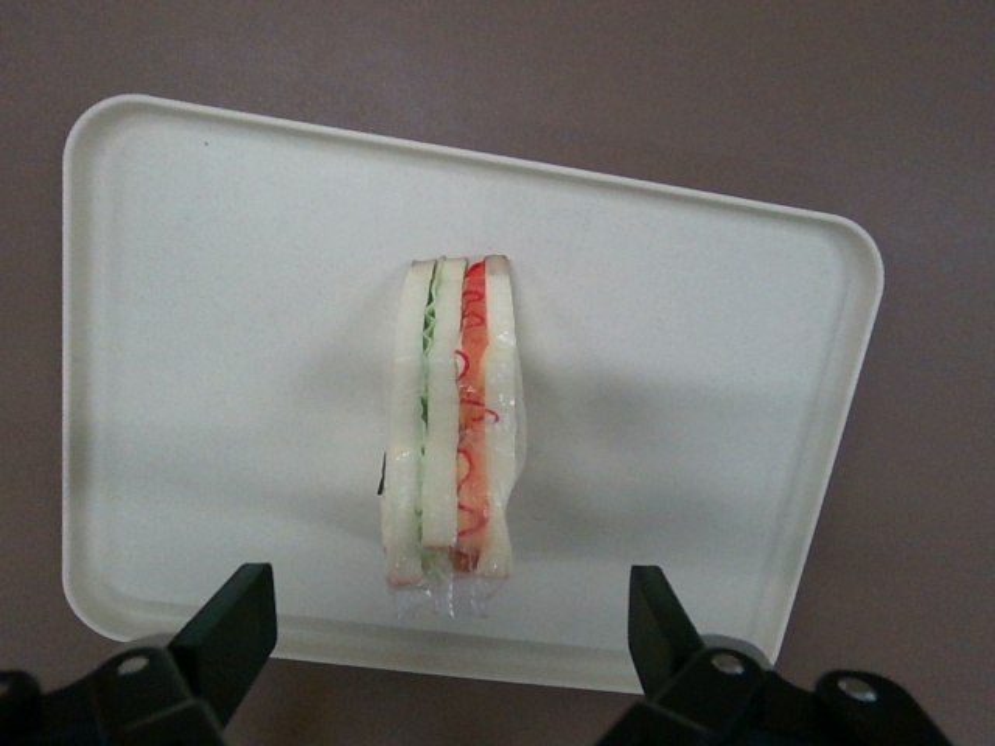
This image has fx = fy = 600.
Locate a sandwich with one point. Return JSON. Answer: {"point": [456, 421]}
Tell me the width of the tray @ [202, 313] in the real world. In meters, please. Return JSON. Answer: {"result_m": 0.271}
